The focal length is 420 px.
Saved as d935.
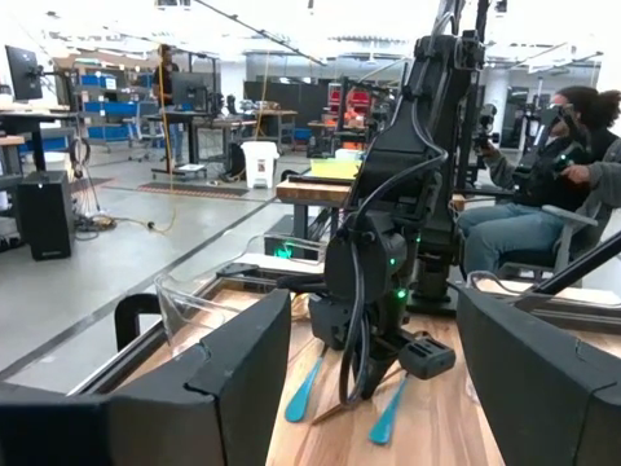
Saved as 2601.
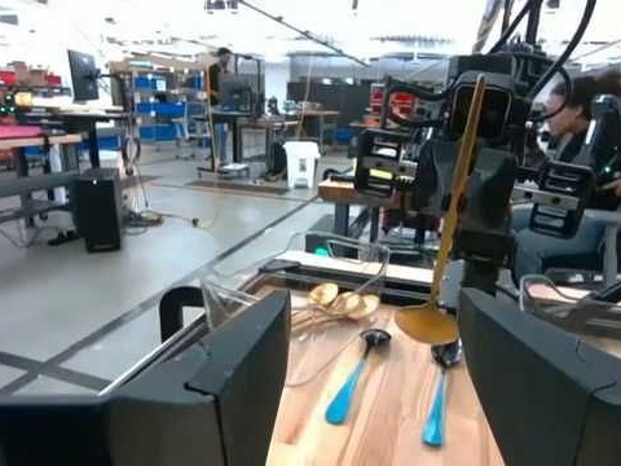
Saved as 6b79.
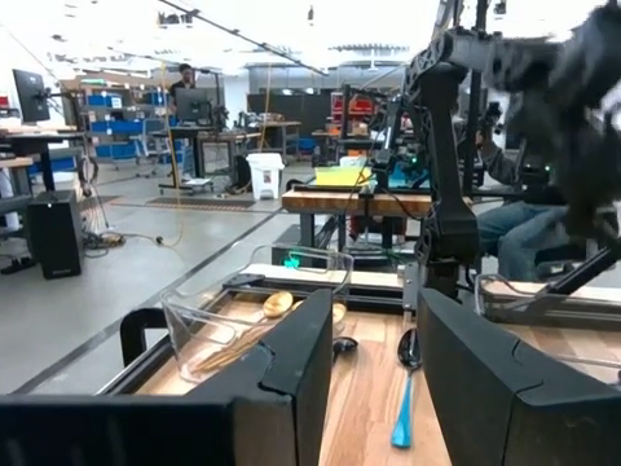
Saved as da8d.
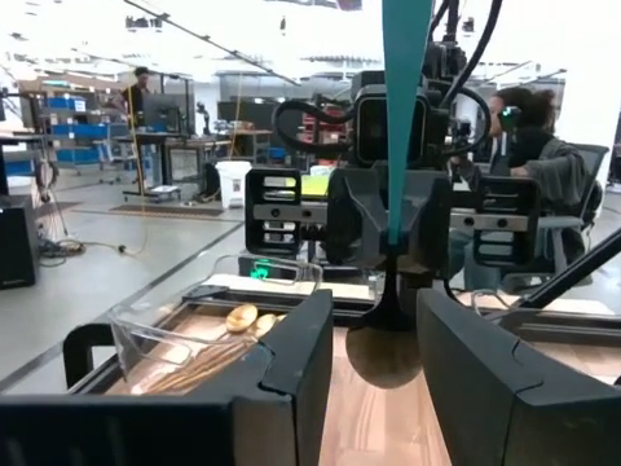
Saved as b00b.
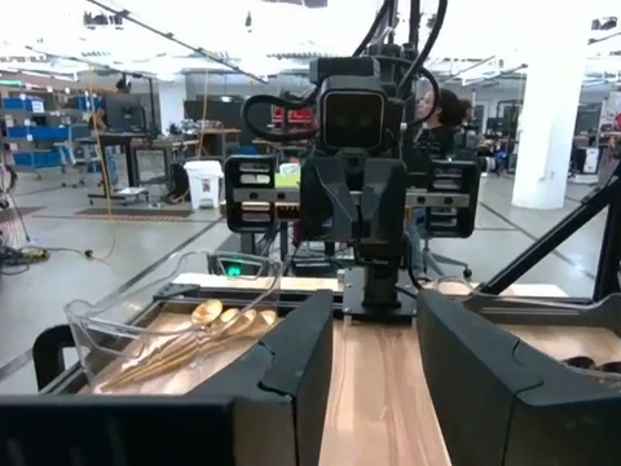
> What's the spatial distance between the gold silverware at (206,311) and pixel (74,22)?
568 cm.
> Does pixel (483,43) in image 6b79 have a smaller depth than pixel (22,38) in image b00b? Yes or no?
Yes.
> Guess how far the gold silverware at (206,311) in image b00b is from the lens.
66 cm.
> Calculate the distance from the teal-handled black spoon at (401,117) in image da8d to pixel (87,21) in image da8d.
607 cm.
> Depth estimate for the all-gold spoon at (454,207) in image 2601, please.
28 cm.
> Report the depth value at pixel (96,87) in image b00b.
533 cm.
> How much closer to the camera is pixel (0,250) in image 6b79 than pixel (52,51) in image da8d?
137 cm.
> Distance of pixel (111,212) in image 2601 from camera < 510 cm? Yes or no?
Yes.
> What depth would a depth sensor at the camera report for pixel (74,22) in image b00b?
503 cm.
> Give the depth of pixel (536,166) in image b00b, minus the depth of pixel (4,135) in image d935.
126 cm.
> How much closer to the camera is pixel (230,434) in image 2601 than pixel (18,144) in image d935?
370 cm.
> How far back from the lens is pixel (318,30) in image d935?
518 cm.
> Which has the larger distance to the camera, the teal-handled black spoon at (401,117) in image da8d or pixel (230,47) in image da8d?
Pixel (230,47) in image da8d.
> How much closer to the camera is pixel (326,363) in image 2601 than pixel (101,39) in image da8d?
464 cm.
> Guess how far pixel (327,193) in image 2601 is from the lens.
178 cm.
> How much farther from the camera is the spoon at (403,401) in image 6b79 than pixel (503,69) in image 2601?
10 cm.
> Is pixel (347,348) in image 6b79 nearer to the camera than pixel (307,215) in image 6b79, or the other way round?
Pixel (347,348) in image 6b79.
